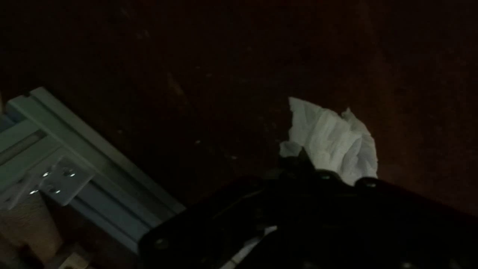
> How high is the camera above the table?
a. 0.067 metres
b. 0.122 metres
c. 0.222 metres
c
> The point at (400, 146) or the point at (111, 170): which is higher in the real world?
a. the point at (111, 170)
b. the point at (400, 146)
a
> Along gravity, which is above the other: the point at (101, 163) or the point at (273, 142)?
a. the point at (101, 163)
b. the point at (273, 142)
a
